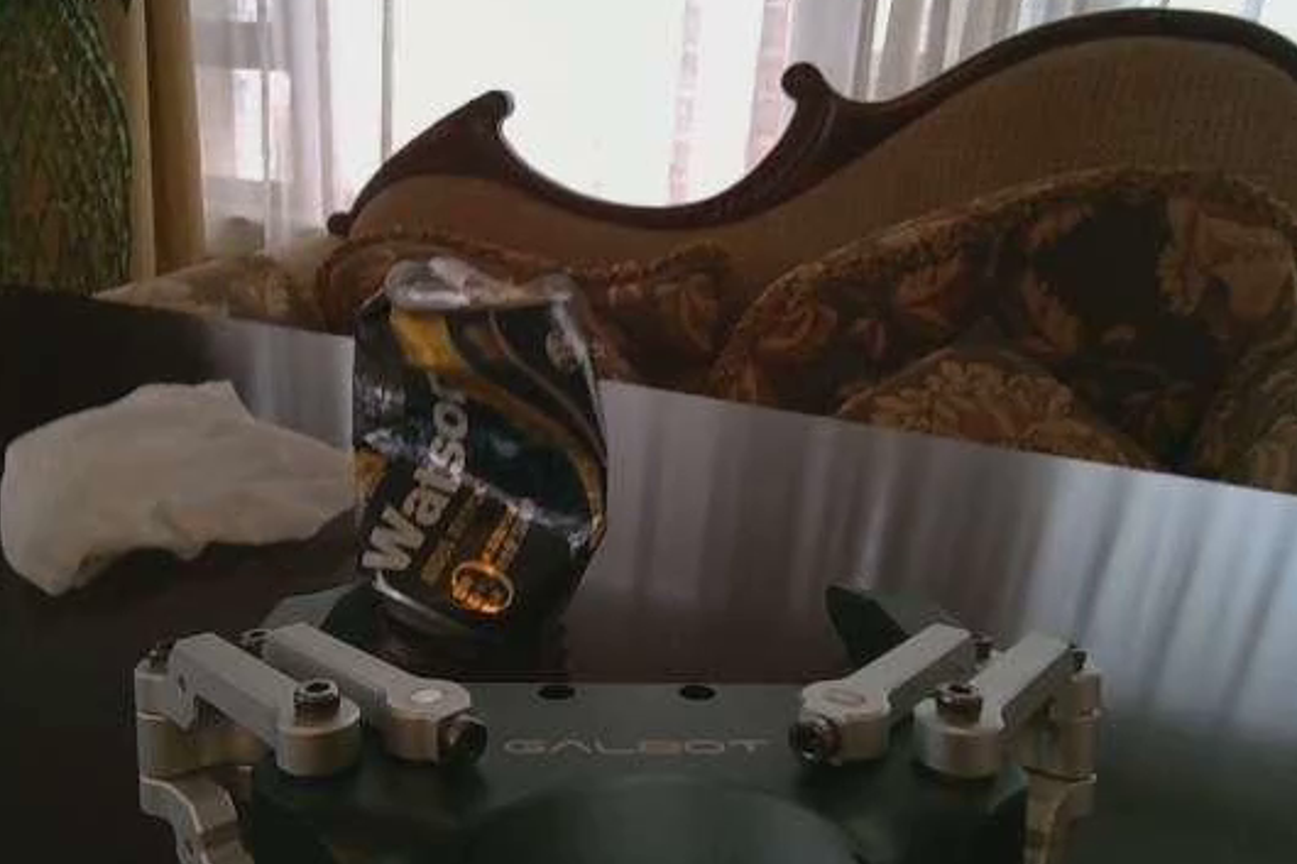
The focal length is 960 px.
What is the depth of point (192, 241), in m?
2.628
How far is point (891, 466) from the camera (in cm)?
41.0
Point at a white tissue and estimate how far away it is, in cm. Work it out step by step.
Pixel: (172, 471)
Endpoints: (0, 513), (319, 440)
Size in the image = √((319 - 0)² + (513 - 440)²) = 327 px
Real size ≈ 10.2 cm
Distance = focal length · real size / size in the image = 960 · 10.2 / 327 = 29.9 cm
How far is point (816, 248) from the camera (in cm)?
153.1
